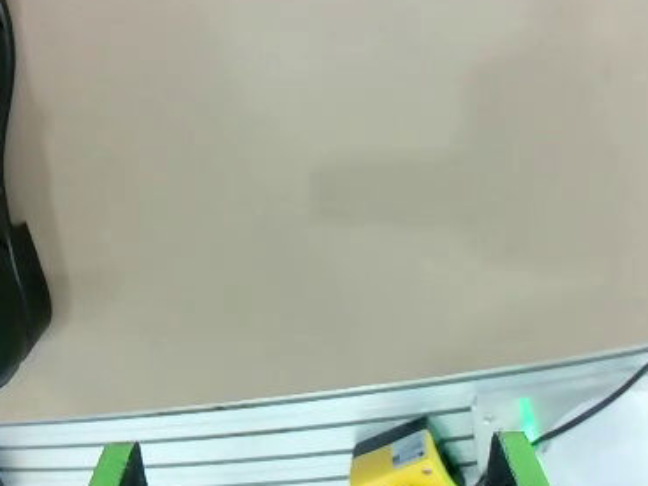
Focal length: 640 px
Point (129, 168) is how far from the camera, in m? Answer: 0.320
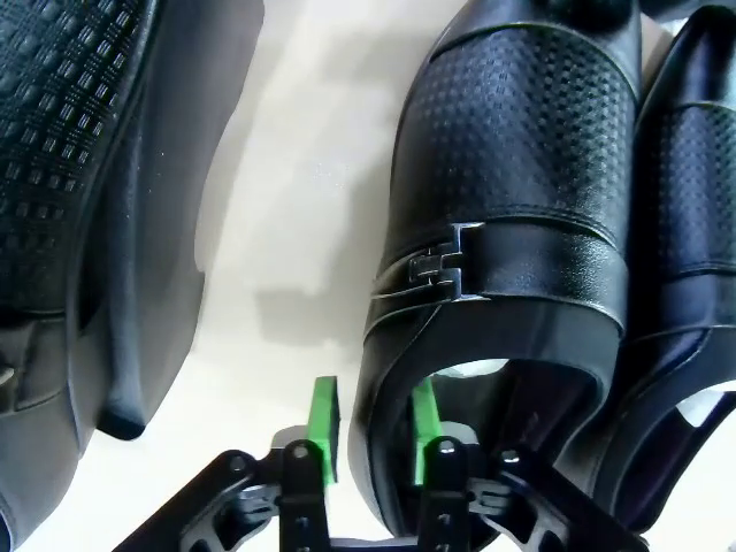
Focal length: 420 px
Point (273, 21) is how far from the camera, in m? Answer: 0.153
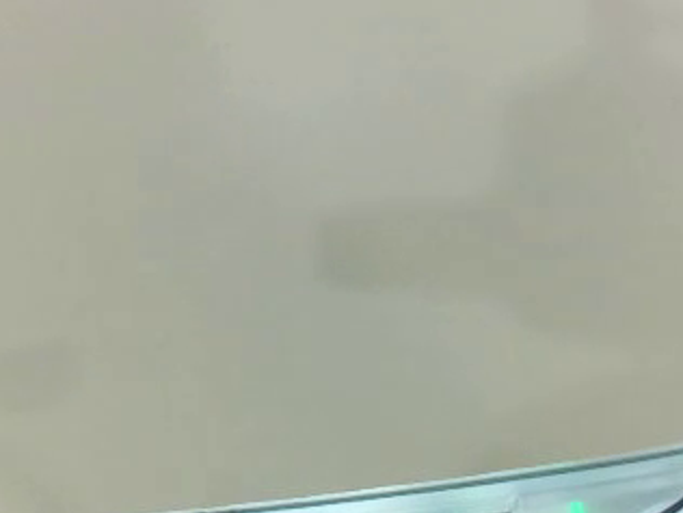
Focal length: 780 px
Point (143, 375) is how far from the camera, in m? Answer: 0.342
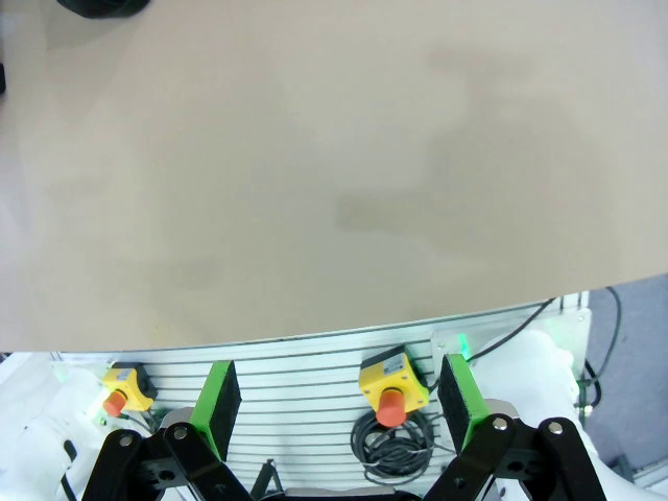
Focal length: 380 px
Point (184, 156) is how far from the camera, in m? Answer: 0.310
